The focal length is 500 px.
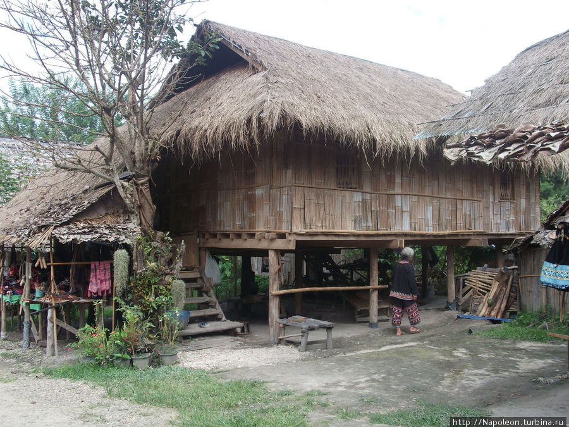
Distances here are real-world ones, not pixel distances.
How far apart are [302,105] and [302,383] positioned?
432 cm

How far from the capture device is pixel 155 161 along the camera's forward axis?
32.5ft

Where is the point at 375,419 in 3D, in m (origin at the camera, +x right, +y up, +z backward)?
(0.81, -1.83, -4.47)

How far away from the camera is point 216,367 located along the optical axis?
22.6ft

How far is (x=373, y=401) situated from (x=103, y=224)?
212 inches

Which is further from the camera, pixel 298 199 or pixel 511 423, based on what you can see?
pixel 298 199

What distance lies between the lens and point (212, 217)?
1028cm

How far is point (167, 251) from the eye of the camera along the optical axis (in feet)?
27.0

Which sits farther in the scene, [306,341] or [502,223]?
[502,223]

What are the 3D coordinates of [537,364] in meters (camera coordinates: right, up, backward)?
(3.25, -1.93, -6.46)

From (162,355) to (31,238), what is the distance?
287 cm

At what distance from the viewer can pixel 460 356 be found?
702cm

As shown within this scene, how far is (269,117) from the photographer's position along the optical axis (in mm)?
7723

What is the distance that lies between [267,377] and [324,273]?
7.23m

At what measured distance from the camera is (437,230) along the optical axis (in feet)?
34.6

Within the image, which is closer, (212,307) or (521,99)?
(521,99)

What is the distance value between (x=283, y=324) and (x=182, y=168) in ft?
15.4

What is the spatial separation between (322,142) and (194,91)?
3.66m

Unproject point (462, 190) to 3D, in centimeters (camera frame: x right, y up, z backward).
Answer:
(394, 50, -1112)

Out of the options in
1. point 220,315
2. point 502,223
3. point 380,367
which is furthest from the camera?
point 502,223

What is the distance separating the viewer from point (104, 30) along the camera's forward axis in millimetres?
8773

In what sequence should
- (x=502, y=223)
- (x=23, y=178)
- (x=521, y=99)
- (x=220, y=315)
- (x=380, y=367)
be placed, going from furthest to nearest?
(x=23, y=178) > (x=502, y=223) > (x=220, y=315) > (x=521, y=99) > (x=380, y=367)

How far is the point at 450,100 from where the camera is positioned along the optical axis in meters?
13.1
